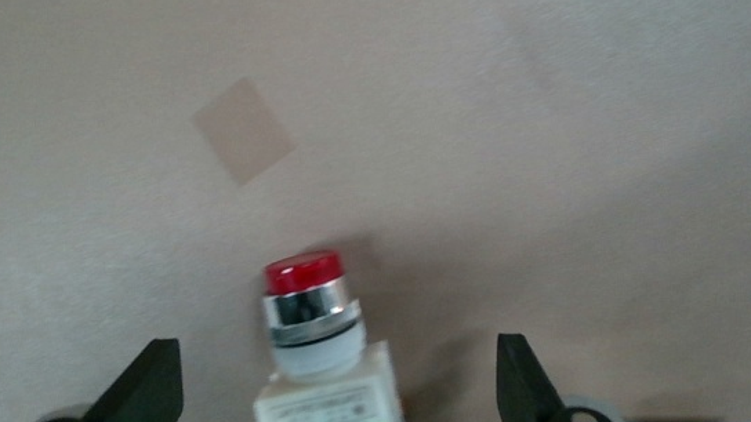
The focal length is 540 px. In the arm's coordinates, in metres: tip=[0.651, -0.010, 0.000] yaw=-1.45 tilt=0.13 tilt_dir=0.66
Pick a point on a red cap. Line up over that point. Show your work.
Red cap: at (303, 272)
Where the gripper would land: (342, 348)
Gap right in the image ≈ -0.009 m
Gap up in the image ≈ 0.026 m
Image right, in the arm's axes = (cos(yaw), sin(yaw)) = (cos(-1.45), sin(-1.45)) = (0.121, -0.993)
Image up, in the arm's axes = (-sin(yaw), cos(yaw)) = (0.993, 0.121)
Move = gap right × image right + gap up × image up = -0.009 × (0.121, -0.993) + 0.026 × (0.993, 0.121) = (0.025, 0.012) m
Target = tip + move = (0.651, -0.010) + (0.025, 0.012) = (0.676, 0.002) m
Length of the move = √(0.025² + 0.012²) = 0.028 m
Lined up to begin with (within 0.02 m)? 0.028 ≥ 0.02, so no
